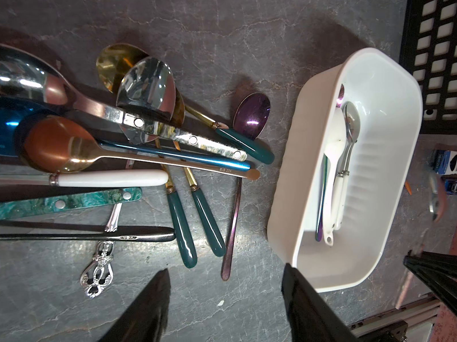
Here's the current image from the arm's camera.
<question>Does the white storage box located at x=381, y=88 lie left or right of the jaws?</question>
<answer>Right.</answer>
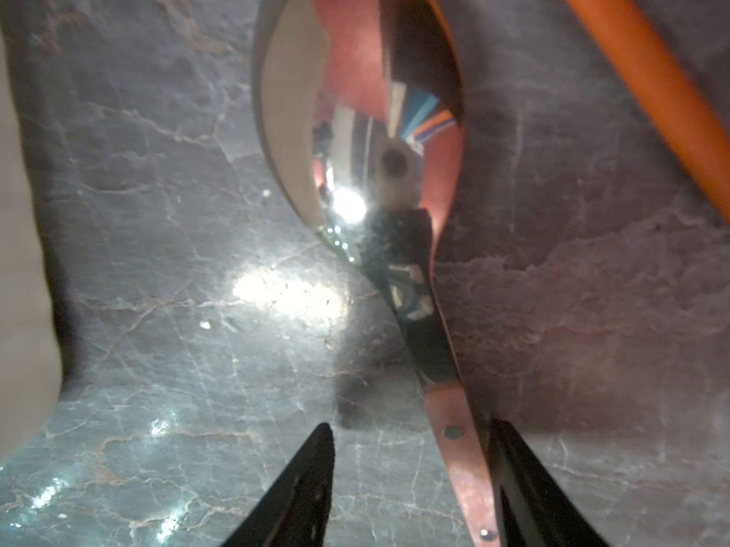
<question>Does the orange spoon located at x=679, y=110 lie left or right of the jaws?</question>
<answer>Right.</answer>
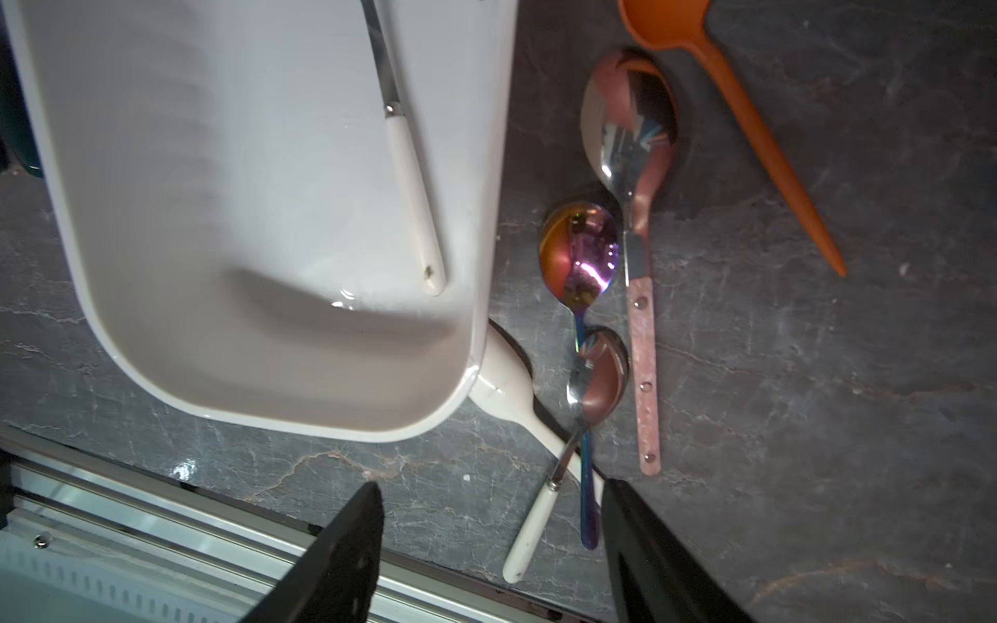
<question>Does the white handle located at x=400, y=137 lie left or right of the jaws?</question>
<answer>Left.</answer>
